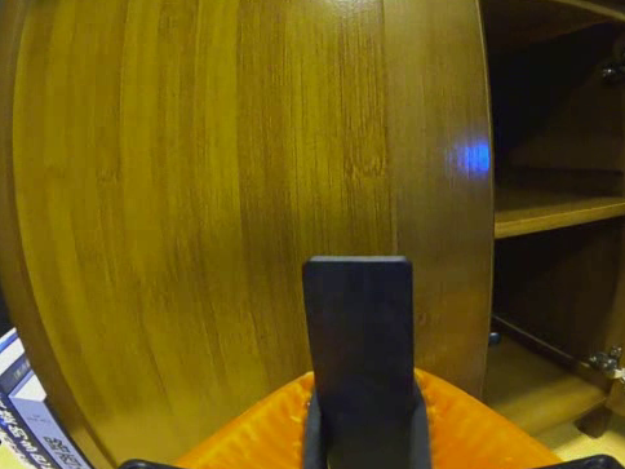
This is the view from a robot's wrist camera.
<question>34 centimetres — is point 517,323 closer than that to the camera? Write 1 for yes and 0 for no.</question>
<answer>0</answer>
